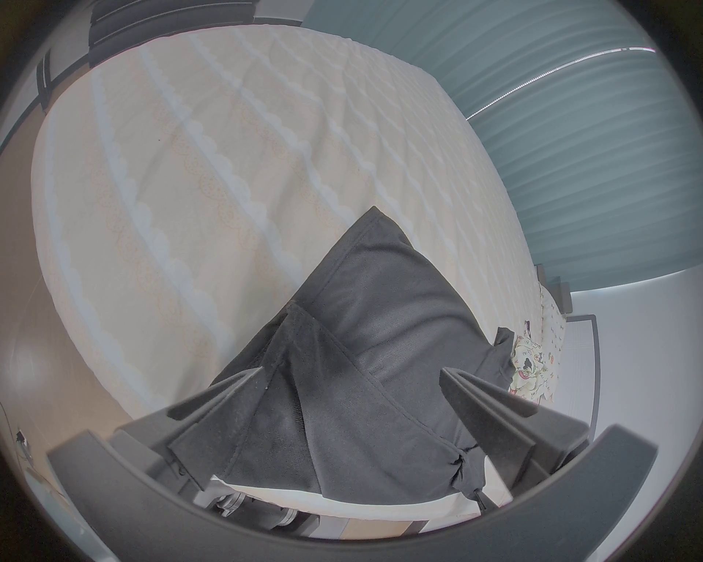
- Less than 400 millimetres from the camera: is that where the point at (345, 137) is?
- yes
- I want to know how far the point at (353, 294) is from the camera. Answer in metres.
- 0.172 metres
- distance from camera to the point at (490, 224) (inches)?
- 18.1 inches
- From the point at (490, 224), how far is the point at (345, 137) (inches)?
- 19.0 inches
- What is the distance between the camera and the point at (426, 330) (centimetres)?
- 21.8 centimetres
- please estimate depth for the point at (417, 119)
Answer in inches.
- 13.3 inches
